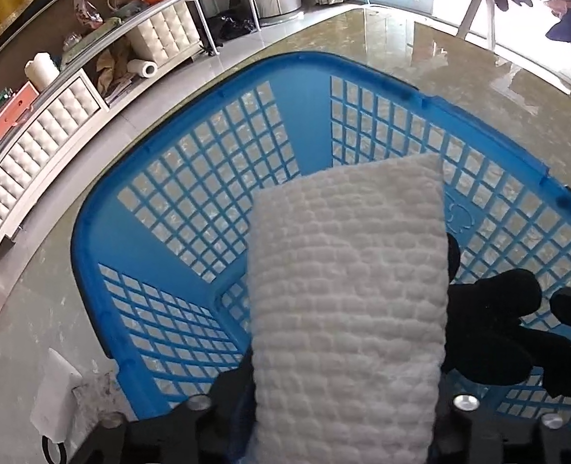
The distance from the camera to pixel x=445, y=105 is 0.117 m.
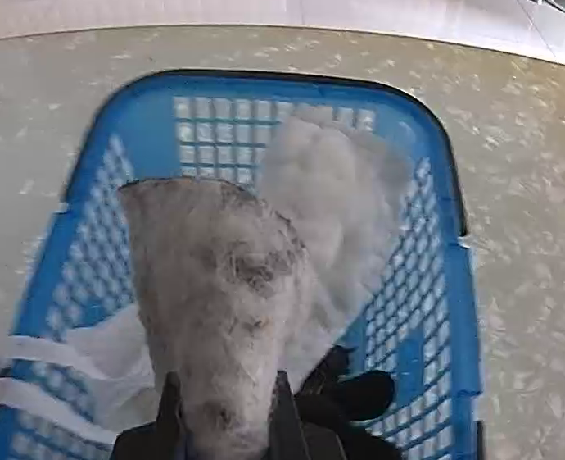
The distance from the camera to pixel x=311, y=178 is 0.220 m.
